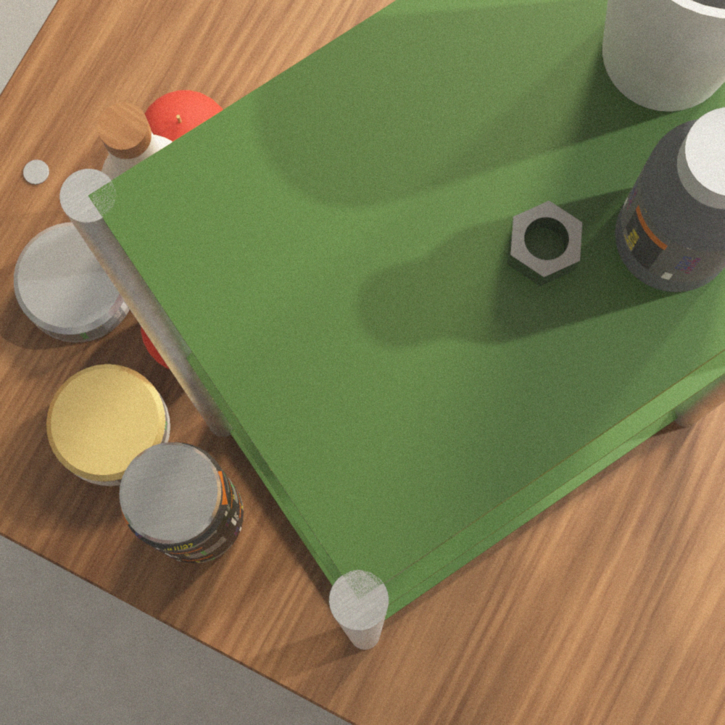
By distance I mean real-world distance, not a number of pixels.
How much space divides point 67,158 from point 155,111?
0.10 meters

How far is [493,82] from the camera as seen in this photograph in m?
0.57

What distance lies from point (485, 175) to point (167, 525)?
1.414 feet

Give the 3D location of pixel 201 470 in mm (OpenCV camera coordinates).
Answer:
(-102, 69, 921)

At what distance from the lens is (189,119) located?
3.454 feet

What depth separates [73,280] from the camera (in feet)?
3.47

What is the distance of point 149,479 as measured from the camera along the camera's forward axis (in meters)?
0.92

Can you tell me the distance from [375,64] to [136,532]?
45.3 cm

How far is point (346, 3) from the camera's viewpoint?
114.0 cm

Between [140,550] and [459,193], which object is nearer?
[459,193]

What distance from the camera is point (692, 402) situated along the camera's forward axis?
100.6cm

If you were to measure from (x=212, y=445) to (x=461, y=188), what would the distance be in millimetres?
546

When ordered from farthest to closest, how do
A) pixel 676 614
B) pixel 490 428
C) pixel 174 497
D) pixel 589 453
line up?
pixel 676 614 → pixel 174 497 → pixel 589 453 → pixel 490 428

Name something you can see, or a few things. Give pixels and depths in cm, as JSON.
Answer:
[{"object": "coin", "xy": [36, 172], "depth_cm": 111.0}]

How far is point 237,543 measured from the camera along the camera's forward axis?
3.454 feet

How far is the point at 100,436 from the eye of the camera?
1.03 m

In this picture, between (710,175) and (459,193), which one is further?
(459,193)

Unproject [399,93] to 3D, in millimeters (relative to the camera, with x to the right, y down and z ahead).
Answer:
(14, -105, 566)
